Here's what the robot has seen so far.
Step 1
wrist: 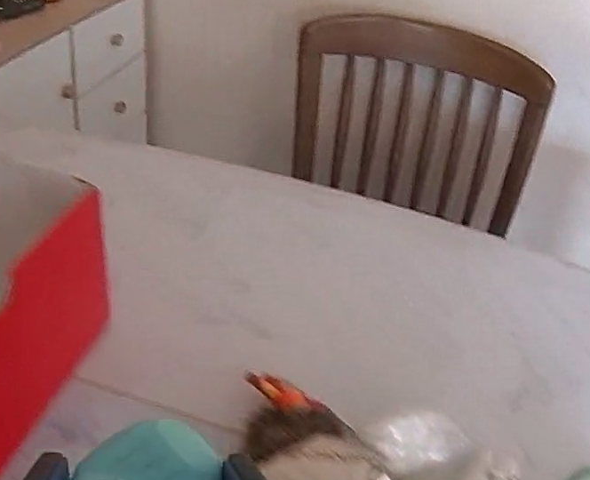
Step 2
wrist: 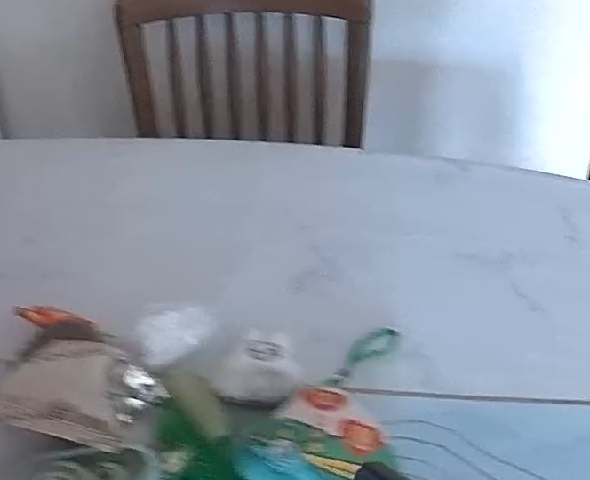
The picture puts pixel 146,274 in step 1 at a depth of 49.6cm.
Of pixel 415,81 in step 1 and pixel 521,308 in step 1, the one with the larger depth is pixel 415,81 in step 1.
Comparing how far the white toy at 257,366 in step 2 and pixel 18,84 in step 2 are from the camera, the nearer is the white toy at 257,366 in step 2.
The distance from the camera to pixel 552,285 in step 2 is 46.7cm.
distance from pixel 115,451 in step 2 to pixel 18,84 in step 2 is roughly 116.5cm
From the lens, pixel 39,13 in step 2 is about 119.8cm away.
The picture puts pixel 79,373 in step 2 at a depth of 32.0cm.
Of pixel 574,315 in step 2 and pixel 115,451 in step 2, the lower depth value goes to pixel 115,451 in step 2.
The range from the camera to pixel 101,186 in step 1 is 59.1cm.
